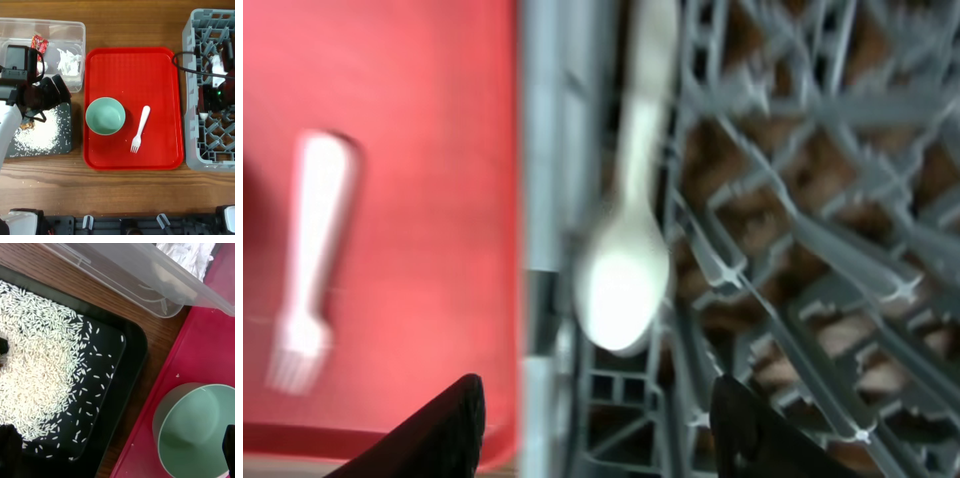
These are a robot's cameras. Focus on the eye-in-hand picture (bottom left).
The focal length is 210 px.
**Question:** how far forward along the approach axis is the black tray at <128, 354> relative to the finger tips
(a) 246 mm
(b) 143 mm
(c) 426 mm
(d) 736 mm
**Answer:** b

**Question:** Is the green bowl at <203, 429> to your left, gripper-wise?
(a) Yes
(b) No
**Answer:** b

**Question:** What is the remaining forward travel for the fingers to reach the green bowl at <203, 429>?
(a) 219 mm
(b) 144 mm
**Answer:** b

